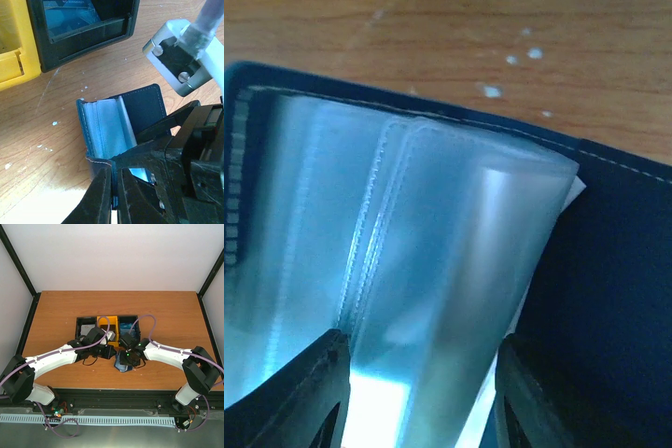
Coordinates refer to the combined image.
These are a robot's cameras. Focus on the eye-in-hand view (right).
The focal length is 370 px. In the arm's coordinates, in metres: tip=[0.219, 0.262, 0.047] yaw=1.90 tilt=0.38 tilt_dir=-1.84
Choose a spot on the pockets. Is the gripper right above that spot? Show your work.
Pockets: at (403, 233)
Where the gripper would land: (427, 346)
Gap right in the image ≈ -0.003 m
Gap up in the image ≈ 0.033 m
Image right, in the arm's axes = (cos(yaw), sin(yaw)) = (cos(1.90), sin(1.90)) = (-0.323, 0.946)
Image up, in the arm's axes = (-sin(yaw), cos(yaw)) = (-0.946, -0.323)
Move = gap right × image right + gap up × image up = -0.003 × (-0.323, 0.946) + 0.033 × (-0.946, -0.323) = (-0.030, -0.013) m
Goal = tip + move = (0.219, 0.262) + (-0.030, -0.013) = (0.189, 0.249) m
Length of the move = √((-0.030)² + (-0.013)²) = 0.033 m
Lined up (within 0.02 m)? 0.033 ≥ 0.02, so no
